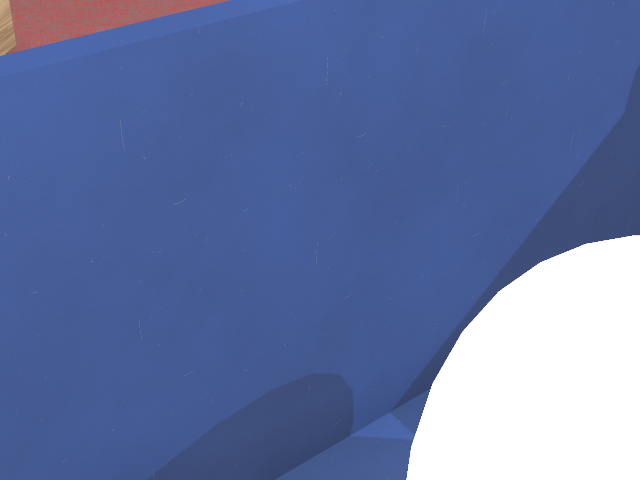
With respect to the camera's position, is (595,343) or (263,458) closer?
(595,343)

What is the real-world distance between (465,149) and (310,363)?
10.7 centimetres

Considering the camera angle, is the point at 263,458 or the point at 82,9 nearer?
the point at 263,458

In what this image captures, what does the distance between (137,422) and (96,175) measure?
0.10 m

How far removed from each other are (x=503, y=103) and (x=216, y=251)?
0.452 feet

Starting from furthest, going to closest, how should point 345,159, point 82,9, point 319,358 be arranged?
point 82,9, point 319,358, point 345,159

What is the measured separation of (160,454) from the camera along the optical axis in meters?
0.34

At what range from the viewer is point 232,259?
1.019 feet

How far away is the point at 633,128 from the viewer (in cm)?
44.6

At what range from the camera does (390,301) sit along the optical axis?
15.20 inches

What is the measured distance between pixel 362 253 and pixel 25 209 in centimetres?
14.6

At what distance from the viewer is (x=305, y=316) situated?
0.35 m

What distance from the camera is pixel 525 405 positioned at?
1.031 ft

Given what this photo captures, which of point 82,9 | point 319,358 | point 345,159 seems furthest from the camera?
point 82,9

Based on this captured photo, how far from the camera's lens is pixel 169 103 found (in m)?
0.26

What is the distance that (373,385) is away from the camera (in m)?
0.41

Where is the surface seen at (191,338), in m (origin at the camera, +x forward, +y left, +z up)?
(0.317, 0.045, -0.034)

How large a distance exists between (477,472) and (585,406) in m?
0.06

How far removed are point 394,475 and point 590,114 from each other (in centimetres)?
18.4

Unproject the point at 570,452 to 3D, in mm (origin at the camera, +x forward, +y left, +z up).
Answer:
(319, -87, -74)

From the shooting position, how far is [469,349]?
30.6cm

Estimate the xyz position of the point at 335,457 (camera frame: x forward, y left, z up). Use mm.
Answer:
(410, -7, -98)

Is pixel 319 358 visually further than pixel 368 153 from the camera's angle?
Yes
